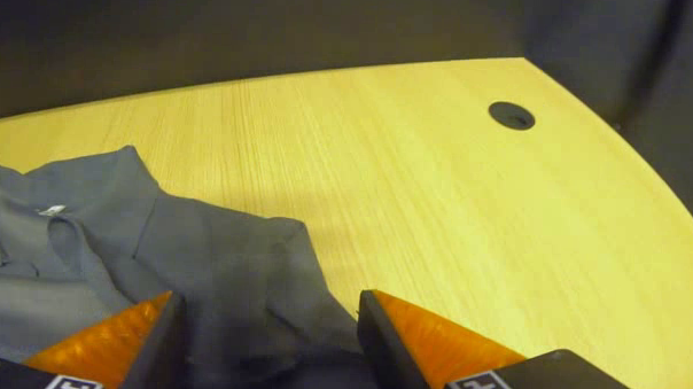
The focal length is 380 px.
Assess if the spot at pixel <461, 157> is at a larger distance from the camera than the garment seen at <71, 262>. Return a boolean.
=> true
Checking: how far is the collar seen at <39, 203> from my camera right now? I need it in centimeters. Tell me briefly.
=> About 23.4 cm from the camera.
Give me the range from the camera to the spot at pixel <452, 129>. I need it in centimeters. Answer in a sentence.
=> The depth is 35.1 cm.
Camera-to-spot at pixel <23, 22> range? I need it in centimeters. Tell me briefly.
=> 20.7 cm or so.
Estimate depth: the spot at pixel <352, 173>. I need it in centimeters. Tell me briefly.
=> Somewhere near 30.1 cm.
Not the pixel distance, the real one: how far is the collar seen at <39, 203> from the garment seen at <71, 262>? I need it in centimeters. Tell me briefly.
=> About 8.6 cm, straight-line.
